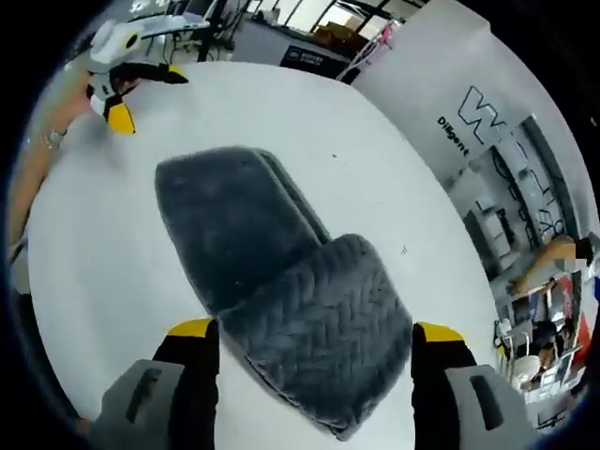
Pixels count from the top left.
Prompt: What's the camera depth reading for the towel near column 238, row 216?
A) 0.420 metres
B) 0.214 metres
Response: B) 0.214 metres

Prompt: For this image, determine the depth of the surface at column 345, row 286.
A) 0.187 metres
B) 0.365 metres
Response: A) 0.187 metres

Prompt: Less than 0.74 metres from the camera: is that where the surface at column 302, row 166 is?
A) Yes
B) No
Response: A) Yes

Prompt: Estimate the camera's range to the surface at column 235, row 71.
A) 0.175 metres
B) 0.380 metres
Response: B) 0.380 metres

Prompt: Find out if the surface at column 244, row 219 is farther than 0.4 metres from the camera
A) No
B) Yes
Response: A) No

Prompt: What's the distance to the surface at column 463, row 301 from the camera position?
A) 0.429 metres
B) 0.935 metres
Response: A) 0.429 metres

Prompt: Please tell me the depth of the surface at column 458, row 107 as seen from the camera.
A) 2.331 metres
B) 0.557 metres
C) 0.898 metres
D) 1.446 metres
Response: D) 1.446 metres

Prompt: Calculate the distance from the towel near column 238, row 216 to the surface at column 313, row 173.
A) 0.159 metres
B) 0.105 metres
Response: A) 0.159 metres

